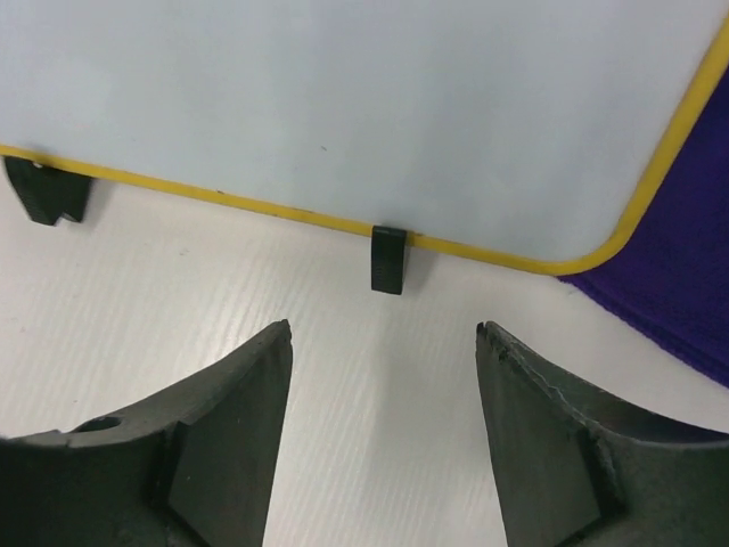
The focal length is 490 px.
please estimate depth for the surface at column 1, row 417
8.9 inches, roughly.

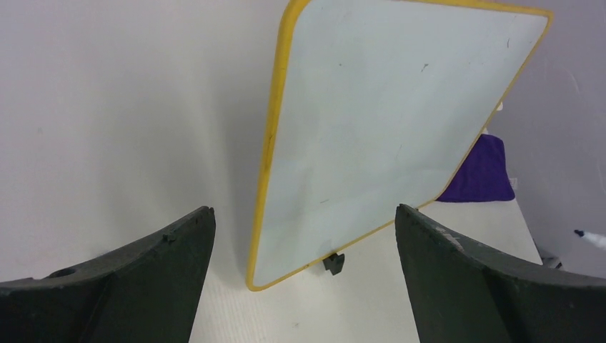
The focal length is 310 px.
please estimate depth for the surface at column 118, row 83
12.7 inches, roughly.

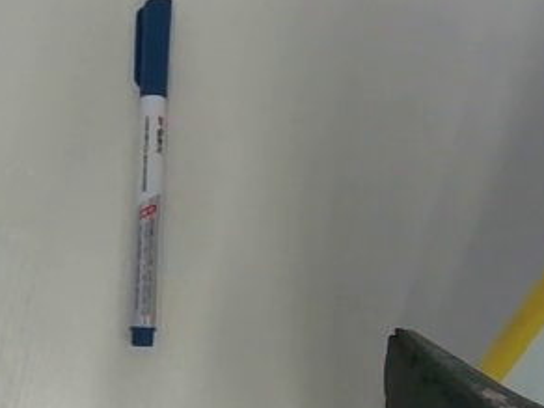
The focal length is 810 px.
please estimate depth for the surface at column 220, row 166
13.0 inches, roughly.

